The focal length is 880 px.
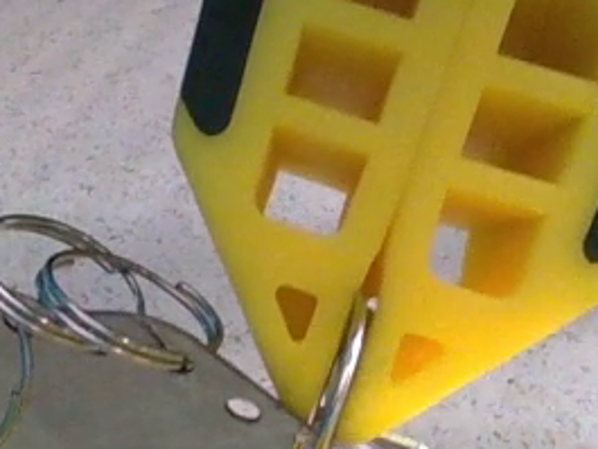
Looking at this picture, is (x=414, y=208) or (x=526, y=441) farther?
(x=526, y=441)

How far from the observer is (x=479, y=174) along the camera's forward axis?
0.300 feet

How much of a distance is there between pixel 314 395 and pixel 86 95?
43.7cm

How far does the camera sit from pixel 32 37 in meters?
0.566

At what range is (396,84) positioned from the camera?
0.293ft

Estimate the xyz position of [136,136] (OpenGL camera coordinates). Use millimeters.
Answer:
(-88, 48, -471)

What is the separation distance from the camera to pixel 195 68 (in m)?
0.091

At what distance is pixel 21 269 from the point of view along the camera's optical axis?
0.391 m

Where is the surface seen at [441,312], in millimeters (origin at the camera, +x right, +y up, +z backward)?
(15, -9, -96)

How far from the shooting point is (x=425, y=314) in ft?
0.315

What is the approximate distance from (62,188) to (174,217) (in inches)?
2.58

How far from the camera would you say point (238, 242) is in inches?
3.74

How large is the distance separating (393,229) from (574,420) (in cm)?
25.4

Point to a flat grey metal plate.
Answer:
(109, 427)

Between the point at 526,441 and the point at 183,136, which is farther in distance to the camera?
the point at 526,441

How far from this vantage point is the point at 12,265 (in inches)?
15.51
